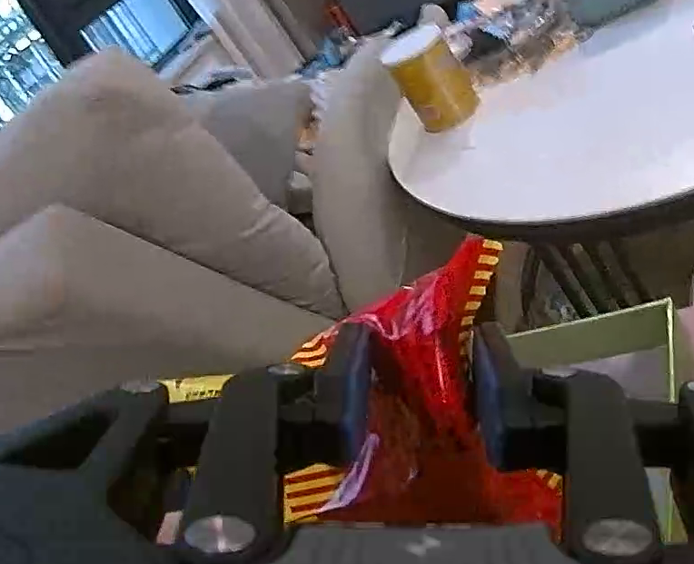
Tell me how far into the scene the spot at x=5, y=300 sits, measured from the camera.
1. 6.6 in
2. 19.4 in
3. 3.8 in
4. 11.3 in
2
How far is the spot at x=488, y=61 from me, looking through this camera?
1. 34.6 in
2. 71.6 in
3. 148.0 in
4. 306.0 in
1
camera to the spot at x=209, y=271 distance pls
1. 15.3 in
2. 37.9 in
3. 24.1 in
3
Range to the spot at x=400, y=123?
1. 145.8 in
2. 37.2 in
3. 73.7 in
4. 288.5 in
2
